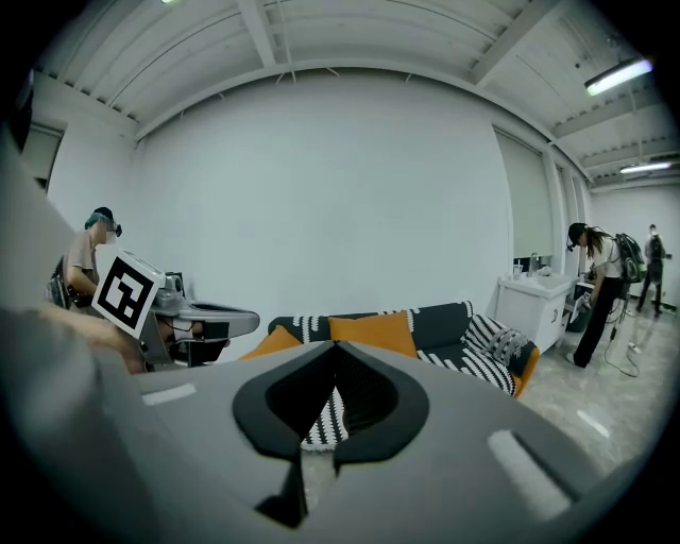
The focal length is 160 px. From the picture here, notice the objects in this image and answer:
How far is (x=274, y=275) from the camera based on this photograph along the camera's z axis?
3.601 ft

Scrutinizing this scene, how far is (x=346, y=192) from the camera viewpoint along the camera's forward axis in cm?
103.9

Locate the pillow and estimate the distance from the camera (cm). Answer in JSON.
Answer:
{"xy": [372, 333], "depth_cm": 94.5}

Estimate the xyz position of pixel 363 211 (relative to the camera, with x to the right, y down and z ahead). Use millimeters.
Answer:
(164, -387, 1054)

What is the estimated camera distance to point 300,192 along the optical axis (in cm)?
103.7

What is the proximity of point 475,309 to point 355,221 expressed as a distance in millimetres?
1281

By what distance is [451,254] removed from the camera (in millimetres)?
1089

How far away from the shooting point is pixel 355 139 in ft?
3.259

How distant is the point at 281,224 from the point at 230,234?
1.383 feet

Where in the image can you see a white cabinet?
(537, 303)

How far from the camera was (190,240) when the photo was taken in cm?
106.0

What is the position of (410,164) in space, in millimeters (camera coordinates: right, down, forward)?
(525, -777, 1015)

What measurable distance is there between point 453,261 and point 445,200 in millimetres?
478

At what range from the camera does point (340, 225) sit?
1.064m

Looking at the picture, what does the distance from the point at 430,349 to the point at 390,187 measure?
1.213 metres

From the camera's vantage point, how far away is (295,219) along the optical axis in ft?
3.467
